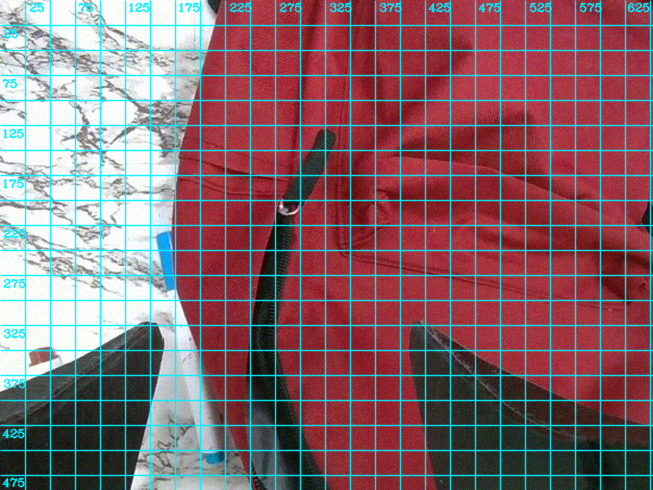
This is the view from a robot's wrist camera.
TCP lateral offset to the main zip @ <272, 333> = left 0.009 meters
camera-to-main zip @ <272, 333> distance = 0.220 meters
